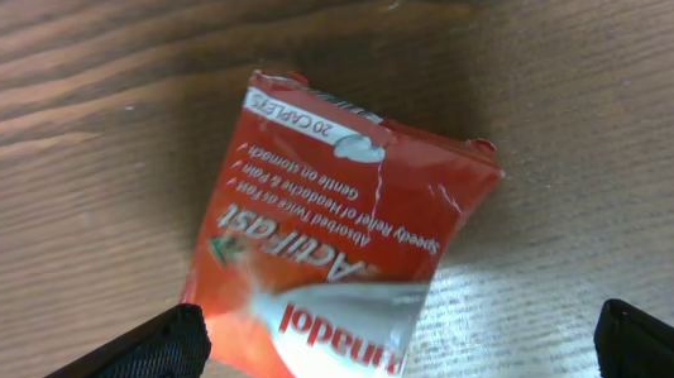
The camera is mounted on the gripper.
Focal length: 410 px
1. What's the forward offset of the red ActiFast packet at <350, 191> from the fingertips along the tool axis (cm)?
2.0
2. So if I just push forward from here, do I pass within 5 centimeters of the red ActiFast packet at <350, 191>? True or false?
True
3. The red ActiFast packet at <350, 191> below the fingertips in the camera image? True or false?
False
